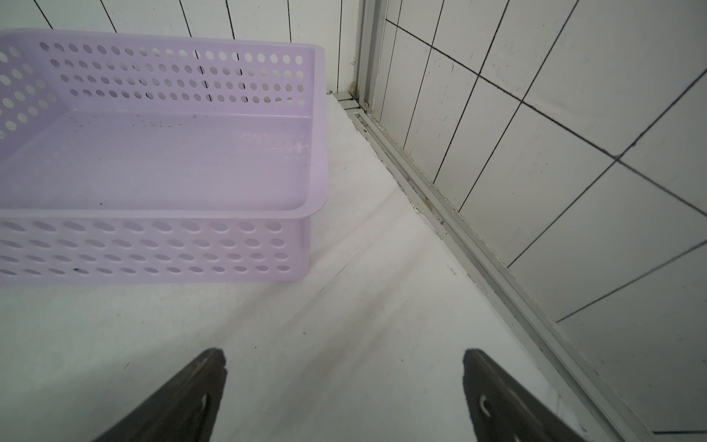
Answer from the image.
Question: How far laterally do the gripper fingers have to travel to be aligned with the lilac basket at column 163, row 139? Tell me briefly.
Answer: 22.1 centimeters left, more or less.

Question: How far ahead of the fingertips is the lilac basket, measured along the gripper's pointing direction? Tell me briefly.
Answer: Roughly 24.4 centimeters.

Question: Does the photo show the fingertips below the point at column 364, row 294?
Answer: Yes.

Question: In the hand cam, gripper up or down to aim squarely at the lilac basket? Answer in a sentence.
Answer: Go up.

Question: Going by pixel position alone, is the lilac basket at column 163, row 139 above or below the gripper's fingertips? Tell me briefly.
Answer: In the camera image, the lilac basket at column 163, row 139 is above the gripper's fingertips.

